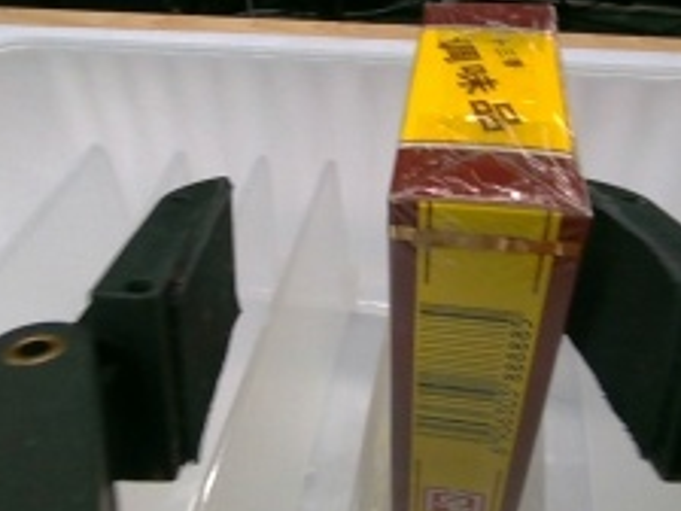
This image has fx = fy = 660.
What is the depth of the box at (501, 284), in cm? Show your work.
Real size ≈ 2.3 cm
Edges: (390, 284), (573, 284)
Apparent size = 573 − 390 = 183 px
Distance from the camera = focal length × real size ÷ apparent size = 660 × 2.3 ÷ 183 = 8.3 cm
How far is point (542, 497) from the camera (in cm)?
17.7
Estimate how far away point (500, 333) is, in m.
0.090
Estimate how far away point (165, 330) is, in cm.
7.2
